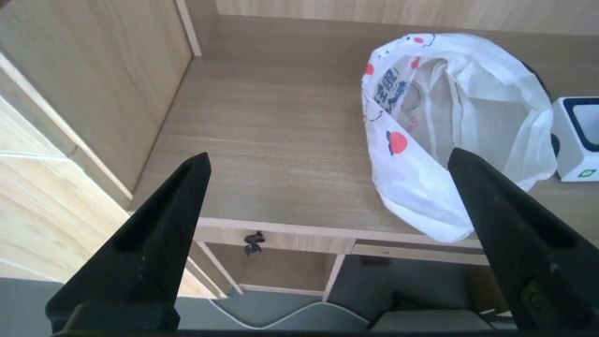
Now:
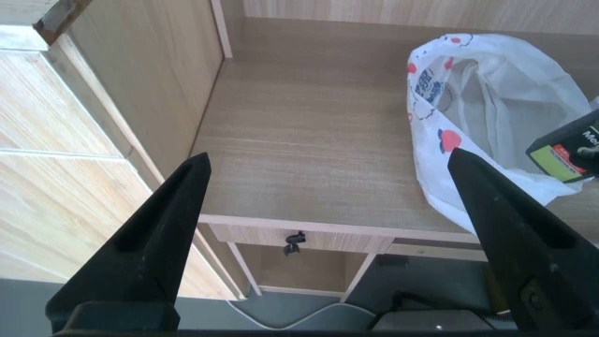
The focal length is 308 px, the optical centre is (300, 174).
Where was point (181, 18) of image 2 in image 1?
[136, 15]
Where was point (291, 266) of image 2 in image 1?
[270, 265]
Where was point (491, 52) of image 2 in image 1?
[457, 52]
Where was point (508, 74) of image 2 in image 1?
[475, 74]
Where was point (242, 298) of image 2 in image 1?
[224, 296]
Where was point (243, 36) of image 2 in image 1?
[215, 34]
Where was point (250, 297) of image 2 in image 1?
[232, 295]
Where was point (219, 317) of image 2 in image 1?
[200, 316]
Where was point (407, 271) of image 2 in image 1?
[390, 271]
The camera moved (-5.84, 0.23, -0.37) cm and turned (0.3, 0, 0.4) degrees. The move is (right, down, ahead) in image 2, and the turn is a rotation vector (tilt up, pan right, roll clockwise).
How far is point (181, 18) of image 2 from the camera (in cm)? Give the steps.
Same point in image 1: (136, 15)
Lens distortion: small
Without the rotation = (136, 15) rotated by (-0.3, 0, -0.4) degrees = (135, 18)
Shift in x = 135 - 181 = -46 px
Pixels from centre = 135 - 300 = -165 px
Depth = (focal length * move right - pixels from centre * move ahead) / shift = (308 * (-5.84) - (-165) * (-0.37)) / (-46) = (-1798.72 - 61.05) / (-46) = -1859.77 / (-46) = 40.4 cm
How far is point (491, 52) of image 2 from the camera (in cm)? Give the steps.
Same point in image 1: (457, 52)
Lens distortion: small
Without the rotation = (457, 52) rotated by (-0.3, 0, -0.4) degrees = (456, 53)
Shift in x = 456 - 491 = -35 px
Pixels from centre = 456 - 300 = 156 px
Depth = (focal length * move right - pixels from centre * move ahead) / shift = (308 * (-5.84) - 156 * (-0.37)) / (-35) = (-1798.72 - (-57.72)) / (-35) = -1741 / (-35) = 49.7 cm
